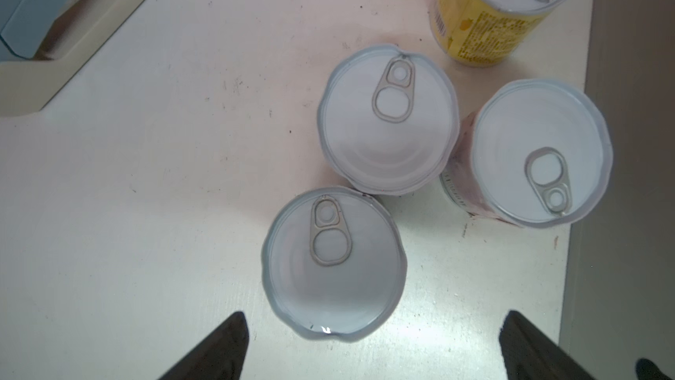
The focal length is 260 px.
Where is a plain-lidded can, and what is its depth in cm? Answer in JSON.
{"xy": [528, 168], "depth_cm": 13.8}
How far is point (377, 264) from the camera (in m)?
0.137
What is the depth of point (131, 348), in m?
0.192
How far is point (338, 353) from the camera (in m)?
0.192
